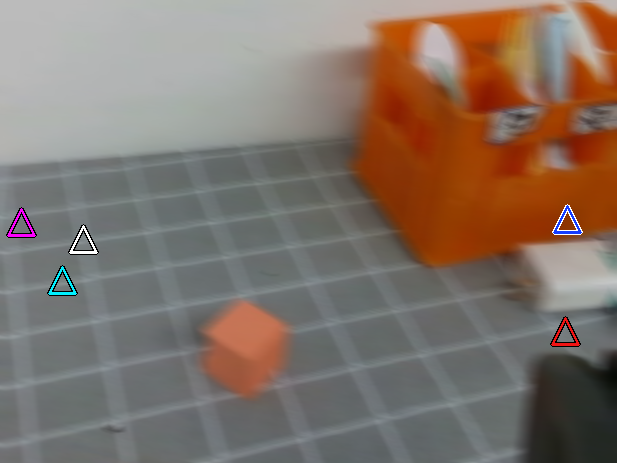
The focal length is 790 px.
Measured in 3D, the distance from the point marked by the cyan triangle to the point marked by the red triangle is 35.0 cm.
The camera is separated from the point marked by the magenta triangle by 58.7 cm.
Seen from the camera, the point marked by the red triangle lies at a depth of 56.4 cm.
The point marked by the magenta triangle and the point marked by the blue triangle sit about 41.7 cm from each other.
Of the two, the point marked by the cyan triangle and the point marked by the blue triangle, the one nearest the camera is the point marked by the cyan triangle.
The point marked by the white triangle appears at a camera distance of 57.8 cm.
